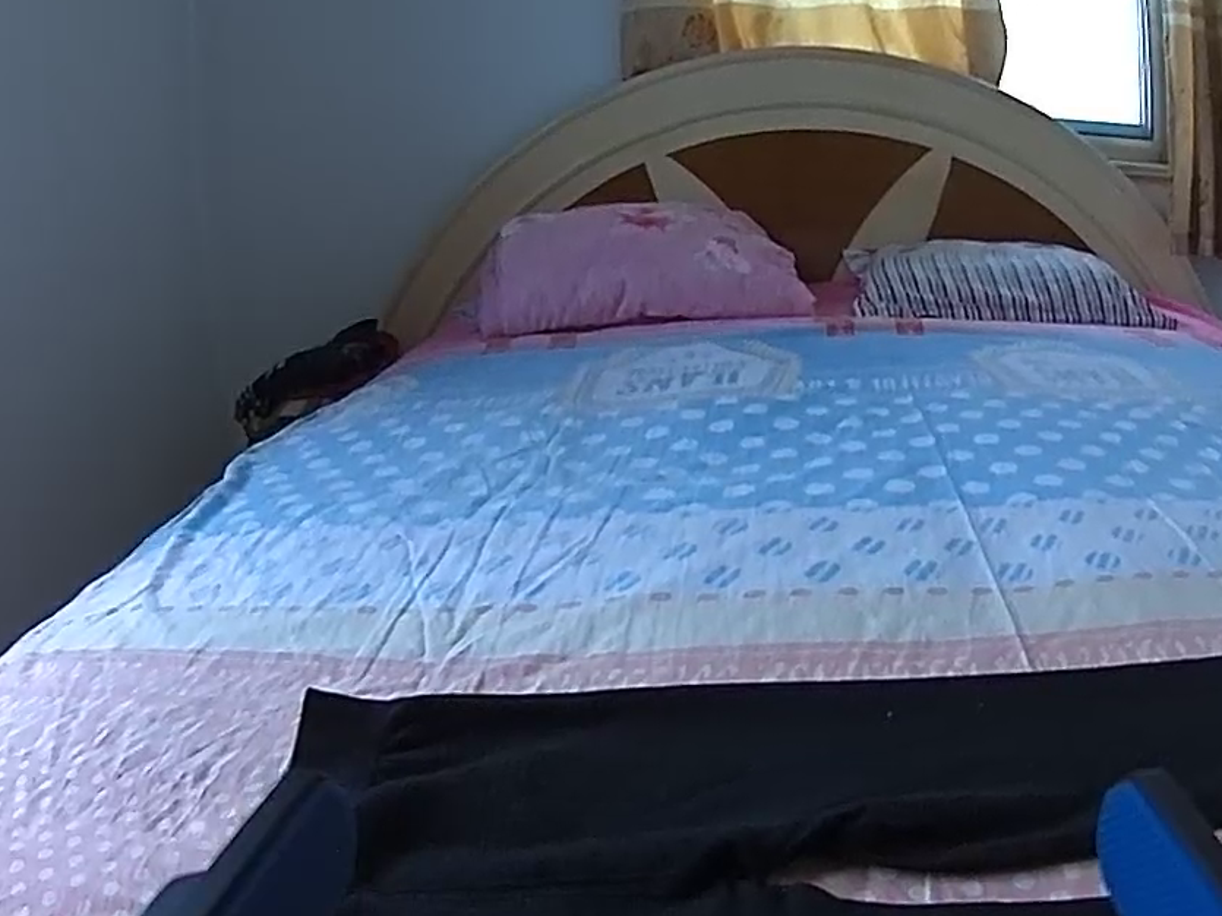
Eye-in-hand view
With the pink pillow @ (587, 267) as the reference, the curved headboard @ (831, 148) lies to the right in the picture.
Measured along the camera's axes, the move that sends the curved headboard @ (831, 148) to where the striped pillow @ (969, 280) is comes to 23.6 centimetres right, 35.6 centimetres down and 20.0 centimetres back.
